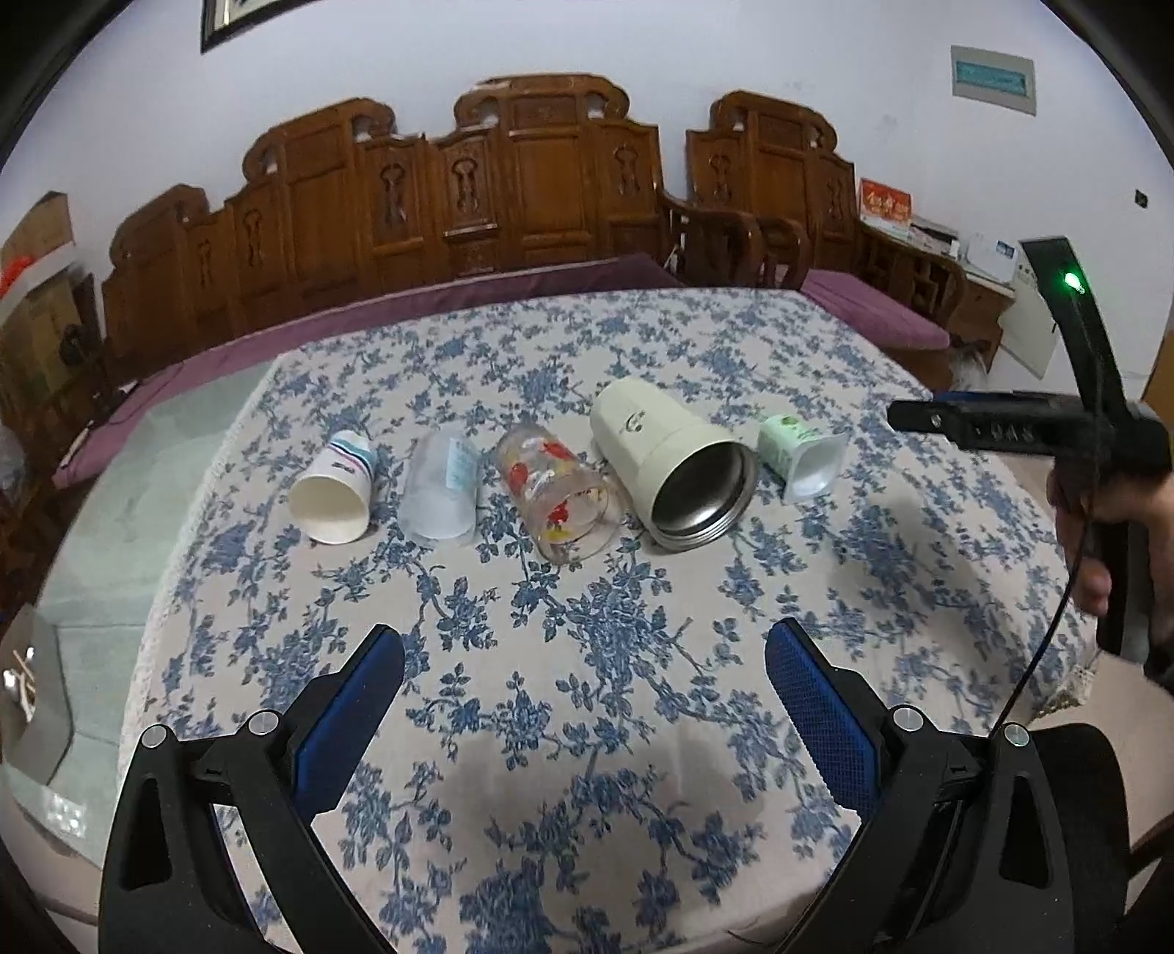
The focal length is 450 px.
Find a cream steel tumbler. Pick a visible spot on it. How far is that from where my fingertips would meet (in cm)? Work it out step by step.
Where the fingertips would meet: at (585, 616), depth ≈ 13.1 cm
Cream steel tumbler: at (672, 462), depth ≈ 27.4 cm
Forward = object depth - fingertip depth = 27.4 - 13.1 = 14.3 cm
Right of the fingertips ≈ 5.3 cm
Down from the fingertips ≈ -5.7 cm
Distance = √(forward² + right² + down²) = √(14.3² + 5.3² + (-5.7)²) = 16.3 cm
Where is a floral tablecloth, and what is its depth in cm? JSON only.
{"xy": [588, 660], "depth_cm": 26.6}
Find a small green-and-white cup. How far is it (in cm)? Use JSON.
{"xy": [800, 459], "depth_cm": 35.3}
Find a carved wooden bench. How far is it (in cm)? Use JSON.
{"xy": [514, 198], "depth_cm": 110.5}
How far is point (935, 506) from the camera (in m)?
0.350
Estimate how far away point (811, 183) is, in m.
1.171
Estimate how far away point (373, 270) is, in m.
1.123
